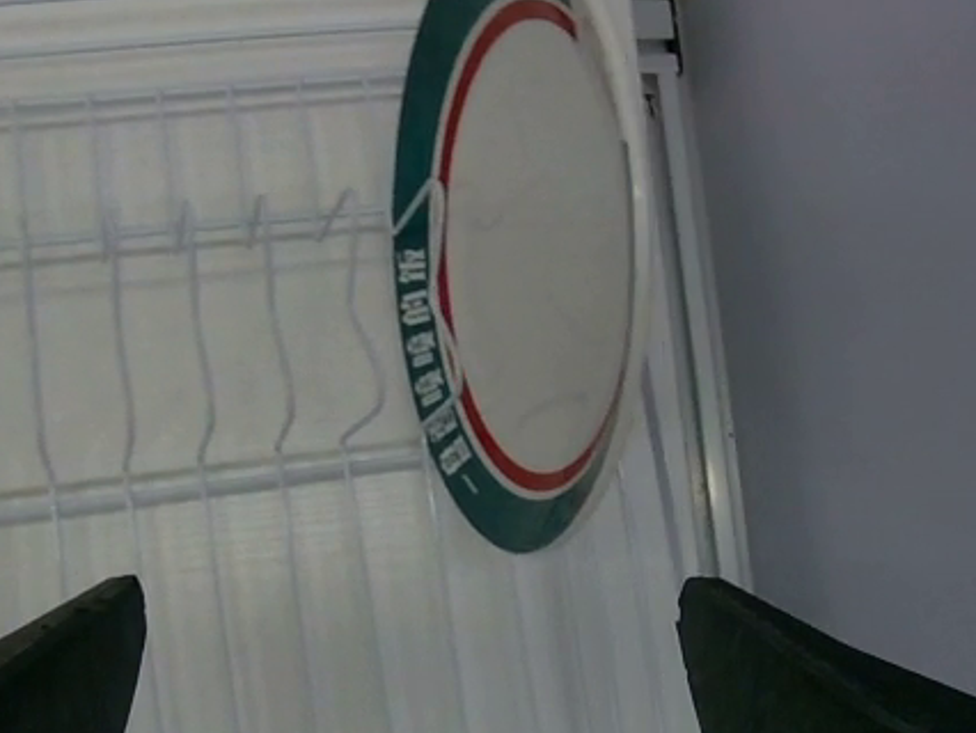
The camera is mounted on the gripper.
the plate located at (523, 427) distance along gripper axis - 12.4 cm
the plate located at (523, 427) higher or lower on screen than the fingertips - Higher
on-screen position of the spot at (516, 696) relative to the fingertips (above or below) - Below
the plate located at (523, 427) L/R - Right
